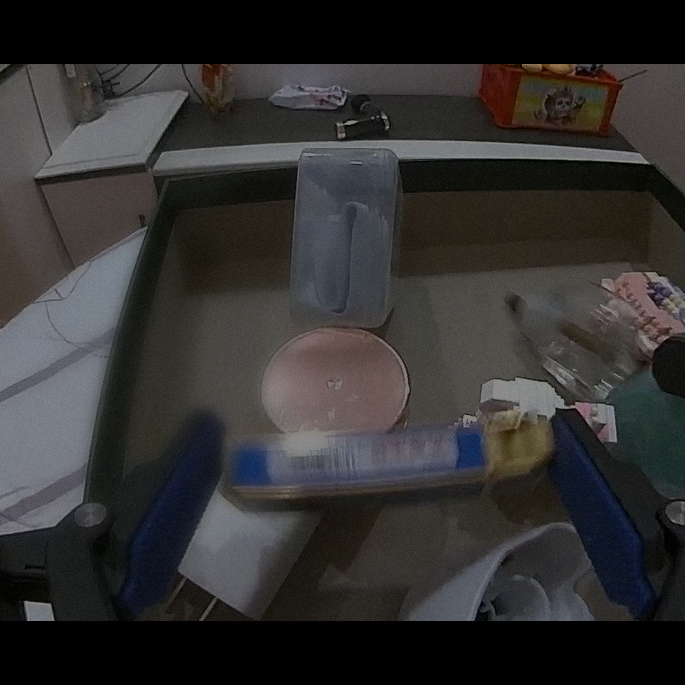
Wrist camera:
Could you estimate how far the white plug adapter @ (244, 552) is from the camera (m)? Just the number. 0.141
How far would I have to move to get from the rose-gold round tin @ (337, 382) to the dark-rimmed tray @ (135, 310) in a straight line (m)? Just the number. 0.086
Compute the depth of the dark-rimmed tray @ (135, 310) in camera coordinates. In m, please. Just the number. 0.171
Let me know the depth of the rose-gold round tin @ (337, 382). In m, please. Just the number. 0.143
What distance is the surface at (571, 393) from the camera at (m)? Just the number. 0.192
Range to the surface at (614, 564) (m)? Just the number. 0.071
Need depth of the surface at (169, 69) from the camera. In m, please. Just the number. 1.075
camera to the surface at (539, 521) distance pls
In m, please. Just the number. 0.163
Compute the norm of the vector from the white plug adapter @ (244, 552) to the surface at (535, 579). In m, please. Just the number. 0.088
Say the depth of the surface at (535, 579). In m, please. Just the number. 0.116
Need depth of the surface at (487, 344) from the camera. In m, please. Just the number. 0.218
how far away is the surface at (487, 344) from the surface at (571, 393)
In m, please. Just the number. 0.047
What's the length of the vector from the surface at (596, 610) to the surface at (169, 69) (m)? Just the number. 1.367
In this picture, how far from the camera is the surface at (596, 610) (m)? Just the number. 0.137
